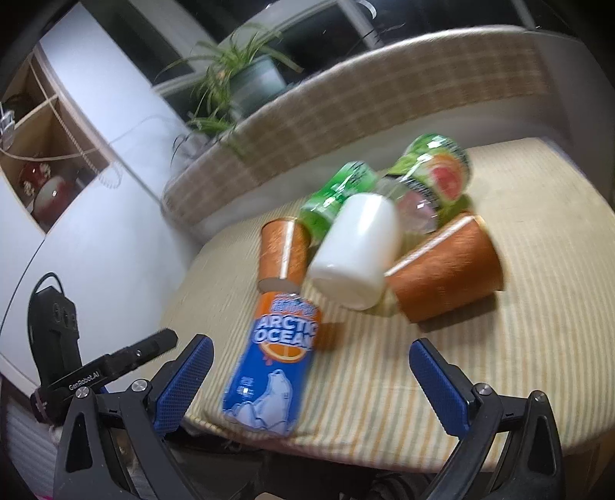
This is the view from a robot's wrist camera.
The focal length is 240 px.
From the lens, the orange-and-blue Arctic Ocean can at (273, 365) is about nineteen centimetres away.
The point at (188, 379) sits eight centimetres from the camera.
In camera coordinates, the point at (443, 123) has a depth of thirty centimetres.
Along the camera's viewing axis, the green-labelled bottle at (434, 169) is twenty centimetres out.
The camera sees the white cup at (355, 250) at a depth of twenty-one centimetres.
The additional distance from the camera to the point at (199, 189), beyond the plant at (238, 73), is fourteen centimetres.
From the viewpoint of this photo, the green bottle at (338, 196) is thirty centimetres away.
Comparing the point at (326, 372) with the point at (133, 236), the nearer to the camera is the point at (326, 372).
